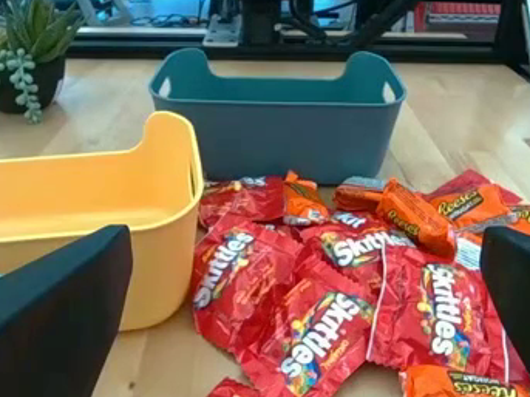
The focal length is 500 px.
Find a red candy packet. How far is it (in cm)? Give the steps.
Location: (305, 356)
Opposite edges: (271, 312), (353, 371)
Size in the image = √((353 − 271)² + (371 − 312)²) = 101 px
Actual size ≈ 5.2 cm
Depth = focal length × actual size ÷ size in the image = 500 × 5.2 ÷ 101 = 25.7 cm
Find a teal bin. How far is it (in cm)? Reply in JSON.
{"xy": [308, 125], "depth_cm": 37.4}
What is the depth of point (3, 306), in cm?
6.7
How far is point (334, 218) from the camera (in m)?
0.354
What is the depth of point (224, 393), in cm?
24.0
